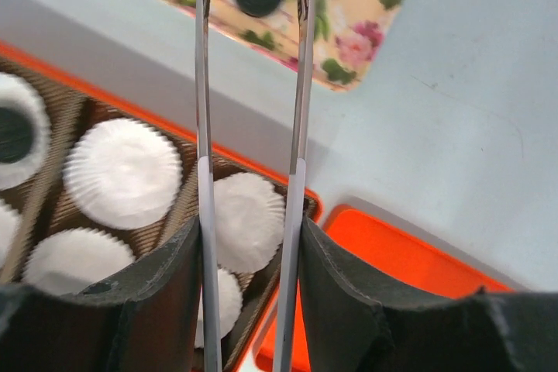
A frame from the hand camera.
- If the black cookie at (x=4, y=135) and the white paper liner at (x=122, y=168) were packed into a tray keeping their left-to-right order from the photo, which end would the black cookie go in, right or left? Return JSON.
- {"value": "left"}
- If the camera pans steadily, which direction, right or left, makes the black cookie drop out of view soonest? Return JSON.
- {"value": "right"}
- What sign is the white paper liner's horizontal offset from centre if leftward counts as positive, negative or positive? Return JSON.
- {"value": "positive"}
